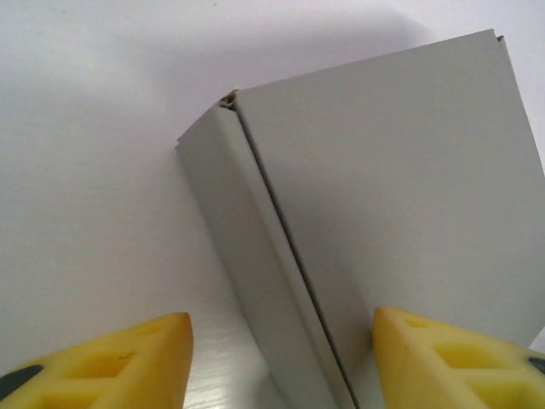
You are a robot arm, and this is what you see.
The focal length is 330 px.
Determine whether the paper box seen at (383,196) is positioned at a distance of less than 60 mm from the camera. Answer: No.
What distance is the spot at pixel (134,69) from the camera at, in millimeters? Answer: 109 mm.
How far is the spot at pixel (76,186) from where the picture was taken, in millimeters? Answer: 98 mm.
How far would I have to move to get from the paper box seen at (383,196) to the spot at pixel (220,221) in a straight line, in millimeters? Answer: 52 mm.
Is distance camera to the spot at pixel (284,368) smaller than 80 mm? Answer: No.
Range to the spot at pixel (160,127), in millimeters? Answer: 112 mm.
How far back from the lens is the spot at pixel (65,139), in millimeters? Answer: 97 mm.
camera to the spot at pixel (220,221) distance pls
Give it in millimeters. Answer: 108 mm.
